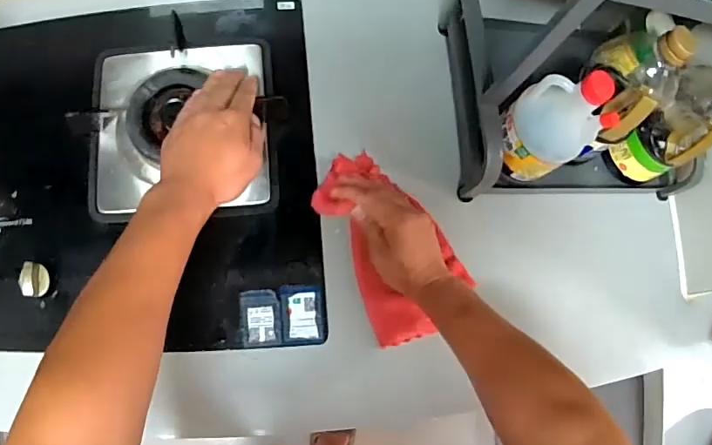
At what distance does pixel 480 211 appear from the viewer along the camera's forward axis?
25.28 inches

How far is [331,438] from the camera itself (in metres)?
1.213

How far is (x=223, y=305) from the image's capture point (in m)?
0.565

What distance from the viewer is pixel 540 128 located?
0.512 meters

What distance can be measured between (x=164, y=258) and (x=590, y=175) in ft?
1.826

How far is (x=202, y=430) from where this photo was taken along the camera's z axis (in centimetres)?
61.4

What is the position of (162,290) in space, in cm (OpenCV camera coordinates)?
(-13.8, 4.9, 36.5)

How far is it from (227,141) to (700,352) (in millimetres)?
705

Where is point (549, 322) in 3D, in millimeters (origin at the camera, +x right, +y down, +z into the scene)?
(245, 125, 636)

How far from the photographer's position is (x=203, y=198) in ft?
1.402

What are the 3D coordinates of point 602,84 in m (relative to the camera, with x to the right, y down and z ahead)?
(0.229, -0.123, 0.443)

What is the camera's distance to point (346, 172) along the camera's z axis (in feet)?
1.957

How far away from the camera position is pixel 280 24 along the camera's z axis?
64.9 cm

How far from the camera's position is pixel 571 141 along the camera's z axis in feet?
1.696

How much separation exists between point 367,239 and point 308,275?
0.077 m
